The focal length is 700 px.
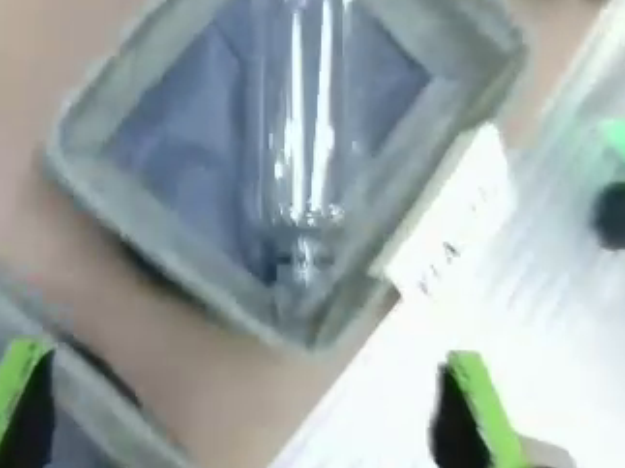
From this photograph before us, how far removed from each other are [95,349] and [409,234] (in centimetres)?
22.4

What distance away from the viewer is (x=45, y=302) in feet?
1.48

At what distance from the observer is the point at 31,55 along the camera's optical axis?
0.45m

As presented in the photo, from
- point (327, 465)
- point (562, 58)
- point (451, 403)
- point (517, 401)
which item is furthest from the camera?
point (517, 401)

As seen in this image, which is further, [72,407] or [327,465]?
[327,465]

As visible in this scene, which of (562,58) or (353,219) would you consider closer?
(353,219)

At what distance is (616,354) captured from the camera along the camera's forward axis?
0.80 m

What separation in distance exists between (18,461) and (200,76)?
1.299ft

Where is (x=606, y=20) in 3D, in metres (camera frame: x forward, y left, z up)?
(0.775, -0.363, 0.248)

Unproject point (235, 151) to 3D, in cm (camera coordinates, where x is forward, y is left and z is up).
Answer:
(48.4, 5.3, 5.7)

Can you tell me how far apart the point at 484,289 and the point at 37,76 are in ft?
1.62

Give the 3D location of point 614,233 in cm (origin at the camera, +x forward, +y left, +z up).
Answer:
(76.7, -35.2, -0.3)

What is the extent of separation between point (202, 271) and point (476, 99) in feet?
0.79

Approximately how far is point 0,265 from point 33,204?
0.158 feet

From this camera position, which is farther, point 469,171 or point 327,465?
point 327,465

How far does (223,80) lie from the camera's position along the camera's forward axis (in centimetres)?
48.1

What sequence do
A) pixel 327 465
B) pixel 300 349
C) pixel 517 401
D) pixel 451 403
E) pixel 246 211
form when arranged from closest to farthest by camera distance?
pixel 451 403
pixel 300 349
pixel 246 211
pixel 327 465
pixel 517 401

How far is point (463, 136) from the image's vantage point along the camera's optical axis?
49.0 cm

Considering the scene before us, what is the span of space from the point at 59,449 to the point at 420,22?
40.6 centimetres

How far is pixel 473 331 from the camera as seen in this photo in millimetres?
723

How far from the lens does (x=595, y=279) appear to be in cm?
78.4

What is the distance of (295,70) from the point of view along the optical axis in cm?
49.8

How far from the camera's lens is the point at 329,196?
50.1cm
